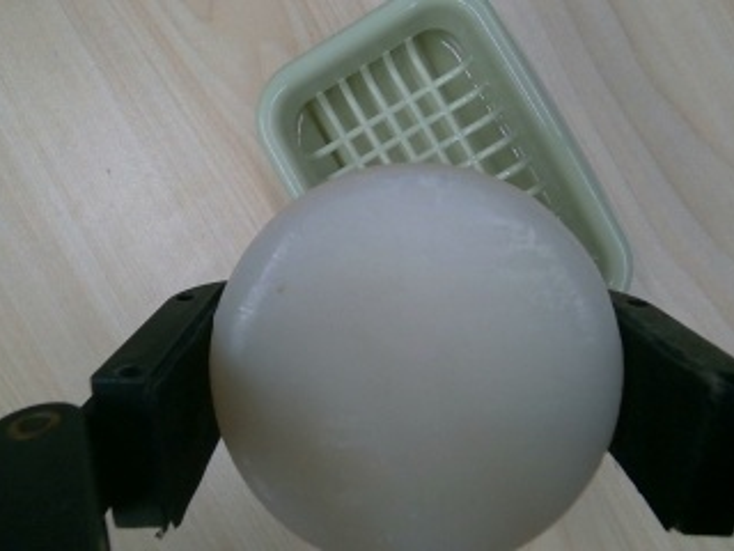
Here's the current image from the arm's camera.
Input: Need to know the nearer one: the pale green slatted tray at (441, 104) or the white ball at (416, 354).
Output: It's the white ball.
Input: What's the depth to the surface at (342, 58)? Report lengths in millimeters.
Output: Roughly 159 millimeters from the viewpoint.
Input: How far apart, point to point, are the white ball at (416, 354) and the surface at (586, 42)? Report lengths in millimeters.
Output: 165 millimeters
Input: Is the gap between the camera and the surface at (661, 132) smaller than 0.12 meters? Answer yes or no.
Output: no
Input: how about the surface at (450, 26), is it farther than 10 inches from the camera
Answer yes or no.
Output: no
